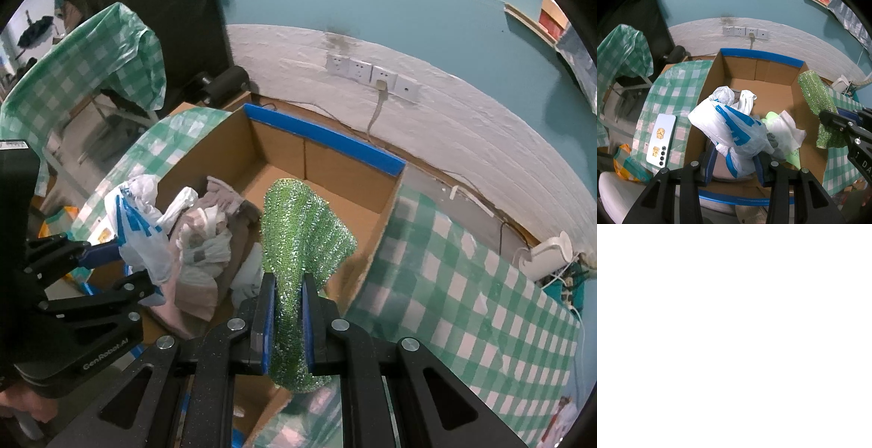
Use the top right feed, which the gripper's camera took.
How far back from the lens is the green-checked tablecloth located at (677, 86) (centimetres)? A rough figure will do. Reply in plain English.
The green-checked tablecloth located at (677, 86) appears at a camera distance of 32 centimetres.

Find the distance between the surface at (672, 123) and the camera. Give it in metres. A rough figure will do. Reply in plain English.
From the viewpoint of this photo, the surface at (672, 123) is 0.27 metres away.

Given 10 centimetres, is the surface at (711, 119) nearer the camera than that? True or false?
True

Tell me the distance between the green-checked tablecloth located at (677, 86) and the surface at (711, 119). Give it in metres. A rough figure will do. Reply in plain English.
The distance of the green-checked tablecloth located at (677, 86) from the surface at (711, 119) is about 0.32 metres.

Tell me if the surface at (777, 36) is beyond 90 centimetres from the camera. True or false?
False

